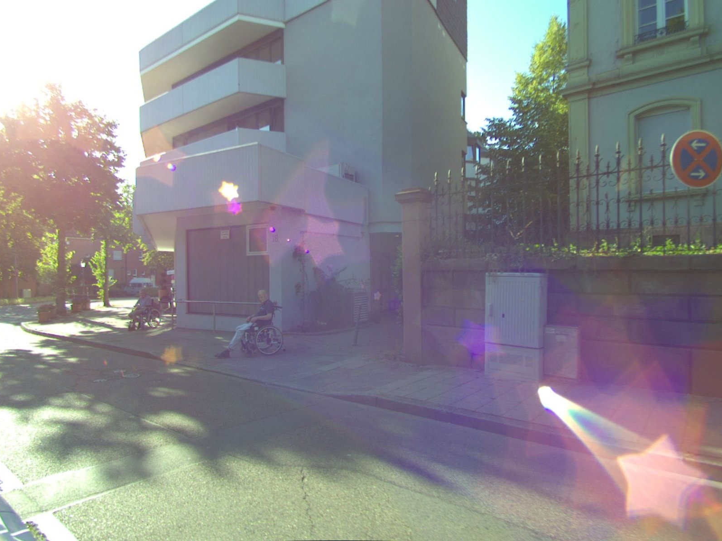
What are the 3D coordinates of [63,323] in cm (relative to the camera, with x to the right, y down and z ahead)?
(-1191, 207, 1749)

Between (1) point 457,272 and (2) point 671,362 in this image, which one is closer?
(2) point 671,362

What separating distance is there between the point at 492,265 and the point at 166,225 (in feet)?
38.4

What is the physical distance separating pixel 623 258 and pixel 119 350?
32.7 feet

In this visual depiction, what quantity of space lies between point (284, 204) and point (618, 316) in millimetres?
7714

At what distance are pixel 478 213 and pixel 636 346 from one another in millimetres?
2752

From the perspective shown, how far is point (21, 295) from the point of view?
3699cm

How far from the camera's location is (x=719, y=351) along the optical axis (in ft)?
17.3

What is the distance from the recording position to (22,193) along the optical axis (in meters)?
16.9

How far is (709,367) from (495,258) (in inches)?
108

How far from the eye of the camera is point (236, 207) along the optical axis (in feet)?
37.5

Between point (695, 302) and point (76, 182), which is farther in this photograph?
point (76, 182)

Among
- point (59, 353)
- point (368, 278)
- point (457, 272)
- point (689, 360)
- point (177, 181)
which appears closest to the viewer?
point (689, 360)

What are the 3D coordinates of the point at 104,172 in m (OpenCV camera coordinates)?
(-10.82, -4.02, 18.47)

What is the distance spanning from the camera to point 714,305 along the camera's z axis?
530 centimetres

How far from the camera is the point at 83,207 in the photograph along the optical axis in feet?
59.0

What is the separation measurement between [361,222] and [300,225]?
346cm

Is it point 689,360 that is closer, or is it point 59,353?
point 689,360

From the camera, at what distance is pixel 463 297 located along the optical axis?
283 inches

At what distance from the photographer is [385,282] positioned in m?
19.1

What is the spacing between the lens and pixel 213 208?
1093 cm

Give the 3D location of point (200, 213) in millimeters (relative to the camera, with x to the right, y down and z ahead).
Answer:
(-4537, -1551, 12507)

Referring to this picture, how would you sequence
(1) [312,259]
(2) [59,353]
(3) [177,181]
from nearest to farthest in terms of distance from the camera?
(2) [59,353]
(3) [177,181]
(1) [312,259]
